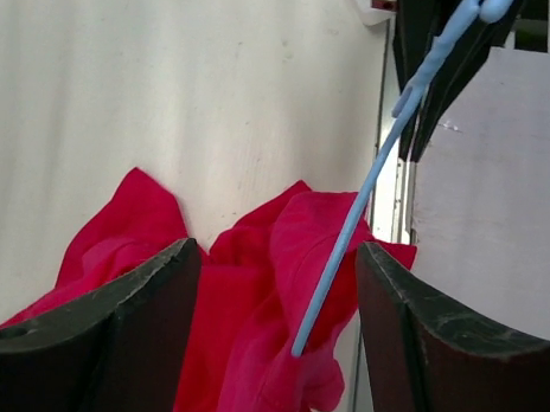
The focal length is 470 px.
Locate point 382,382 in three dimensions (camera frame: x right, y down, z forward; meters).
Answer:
(0.025, 0.041, 0.106)

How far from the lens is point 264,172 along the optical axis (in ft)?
1.58

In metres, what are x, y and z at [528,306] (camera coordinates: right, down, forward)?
(0.245, 0.097, 0.440)

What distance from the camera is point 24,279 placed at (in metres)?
0.49

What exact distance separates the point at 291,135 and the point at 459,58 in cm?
28.1

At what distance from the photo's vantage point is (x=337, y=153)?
478mm

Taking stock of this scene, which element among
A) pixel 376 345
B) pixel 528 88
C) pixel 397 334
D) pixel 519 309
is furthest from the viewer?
pixel 528 88

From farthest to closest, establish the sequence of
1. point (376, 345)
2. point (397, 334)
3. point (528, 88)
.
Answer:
point (528, 88) → point (376, 345) → point (397, 334)

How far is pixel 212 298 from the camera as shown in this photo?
0.42 metres

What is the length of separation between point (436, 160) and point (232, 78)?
0.756ft

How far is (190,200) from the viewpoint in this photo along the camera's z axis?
48.4 centimetres

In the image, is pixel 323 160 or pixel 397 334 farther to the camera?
pixel 323 160

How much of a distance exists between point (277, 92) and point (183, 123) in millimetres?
106

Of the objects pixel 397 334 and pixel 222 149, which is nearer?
pixel 397 334

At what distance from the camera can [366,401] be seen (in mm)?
444

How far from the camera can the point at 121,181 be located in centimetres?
48.8

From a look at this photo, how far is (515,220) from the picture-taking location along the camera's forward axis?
0.45 metres

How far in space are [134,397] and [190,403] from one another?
1.178 ft

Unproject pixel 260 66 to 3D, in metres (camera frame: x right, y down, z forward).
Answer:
(-0.016, -0.150, 0.498)

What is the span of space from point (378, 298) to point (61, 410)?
0.229 ft

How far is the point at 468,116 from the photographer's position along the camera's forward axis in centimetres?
47.0

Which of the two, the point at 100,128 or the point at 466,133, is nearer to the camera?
the point at 466,133

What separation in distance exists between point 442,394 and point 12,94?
0.57 meters
